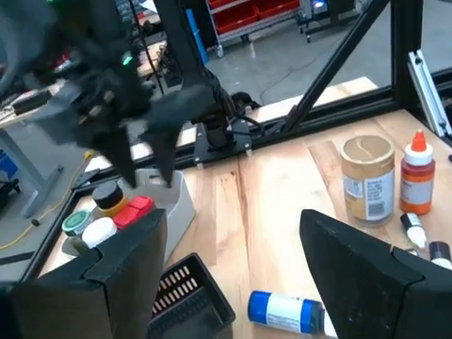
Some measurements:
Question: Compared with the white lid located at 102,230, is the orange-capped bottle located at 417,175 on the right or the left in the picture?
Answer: right

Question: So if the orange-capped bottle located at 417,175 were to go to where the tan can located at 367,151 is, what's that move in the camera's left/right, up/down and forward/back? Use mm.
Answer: left: 57 millimeters, up: 29 millimeters, forward: 6 millimeters

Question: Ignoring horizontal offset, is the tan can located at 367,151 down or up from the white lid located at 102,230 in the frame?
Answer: up

